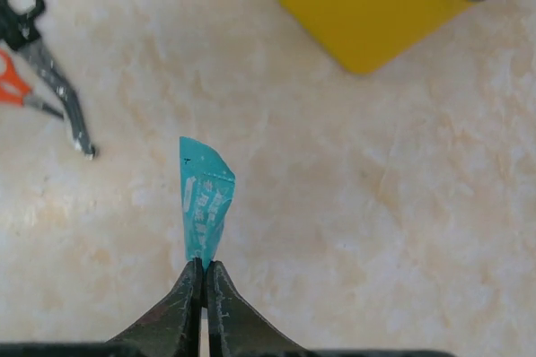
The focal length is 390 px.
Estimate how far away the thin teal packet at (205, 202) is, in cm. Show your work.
True size ≈ 1.7 cm
Opposite edges: (183, 203), (231, 202)
Apparent size = √((231 − 183)² + (203 − 202)²) = 48 px
Depth = focal length × true size ÷ apparent size = 390 × 1.7 ÷ 48 = 13.8 cm
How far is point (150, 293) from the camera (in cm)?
30.4
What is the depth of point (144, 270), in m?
0.304
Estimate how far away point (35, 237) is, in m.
0.291
